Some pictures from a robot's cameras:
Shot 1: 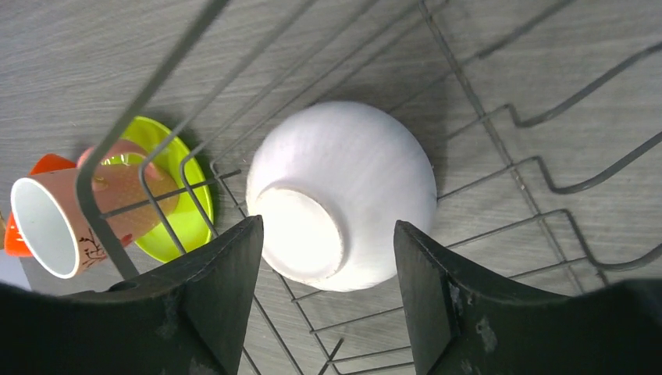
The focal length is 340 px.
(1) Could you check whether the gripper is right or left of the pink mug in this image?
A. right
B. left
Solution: A
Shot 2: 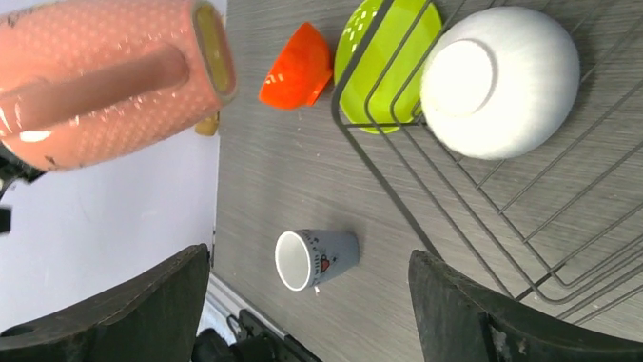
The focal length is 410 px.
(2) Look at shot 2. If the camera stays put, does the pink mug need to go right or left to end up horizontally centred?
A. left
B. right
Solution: B
